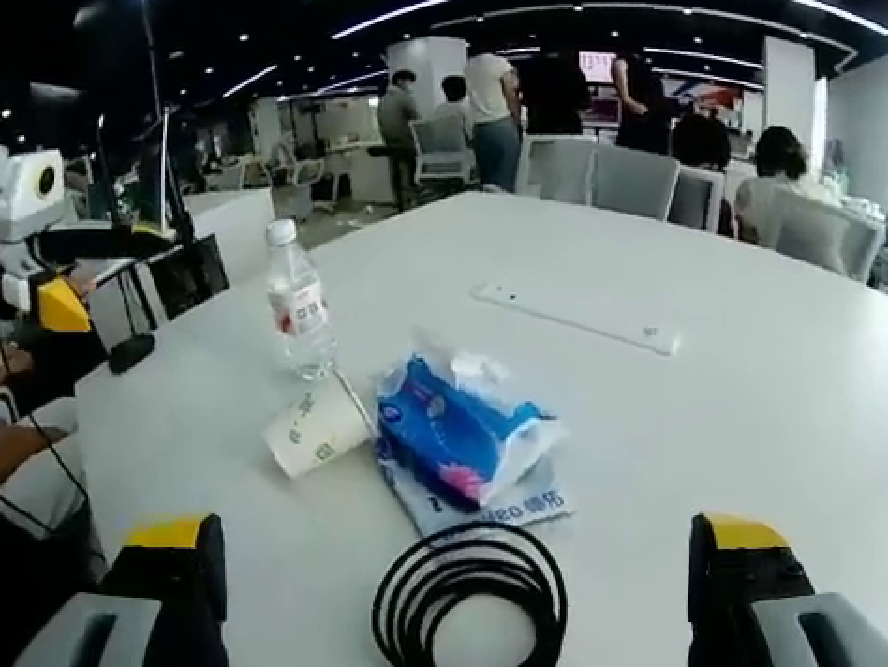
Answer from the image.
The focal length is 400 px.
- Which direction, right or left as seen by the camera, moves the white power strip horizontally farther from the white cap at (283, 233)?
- Right
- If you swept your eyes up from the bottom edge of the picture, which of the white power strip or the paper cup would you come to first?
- The paper cup
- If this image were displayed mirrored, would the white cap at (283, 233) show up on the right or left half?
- Right
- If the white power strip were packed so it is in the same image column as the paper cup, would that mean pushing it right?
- No
